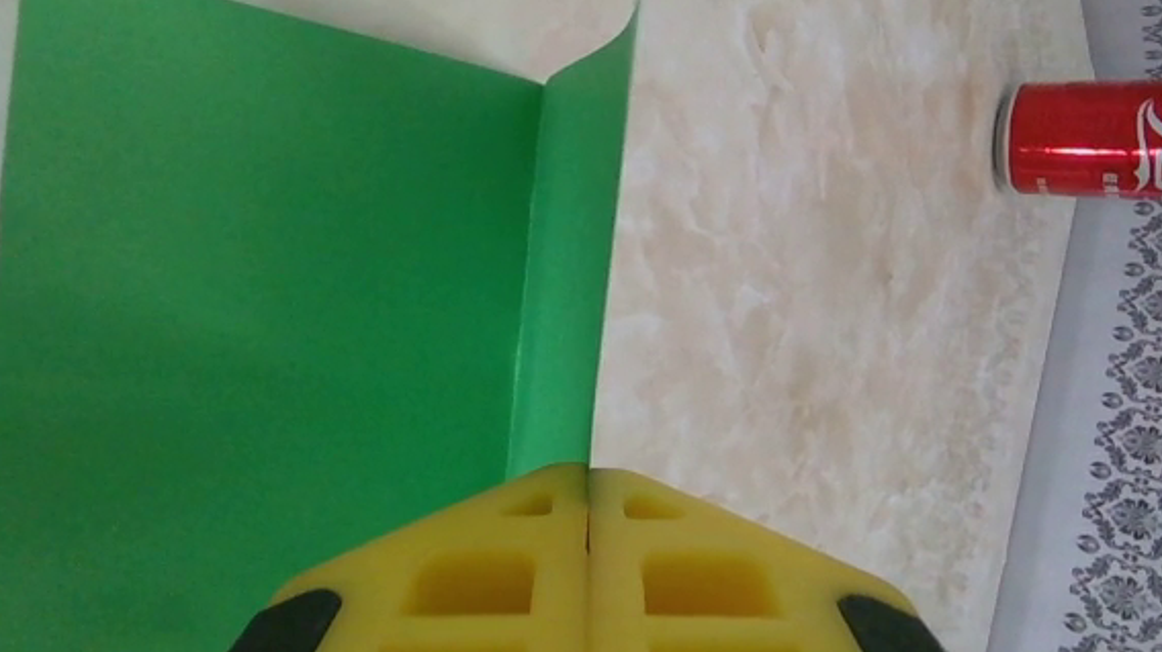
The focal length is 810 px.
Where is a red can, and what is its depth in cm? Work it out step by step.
Pixel: (1126, 142)
Opposite edges: (1121, 82), (1121, 197)
Apparent span = 197 - 82 = 115 px
True span ≈ 6.1 cm
Depth = focal length * true span / apparent span = 810 * 6.1 / 115 = 43.0 cm
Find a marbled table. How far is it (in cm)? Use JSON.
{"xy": [841, 332], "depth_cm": 31.5}
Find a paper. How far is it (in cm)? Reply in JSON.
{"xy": [248, 309], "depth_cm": 12.7}
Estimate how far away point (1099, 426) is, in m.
0.663
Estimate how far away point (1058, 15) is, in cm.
56.9
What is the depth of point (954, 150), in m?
0.408
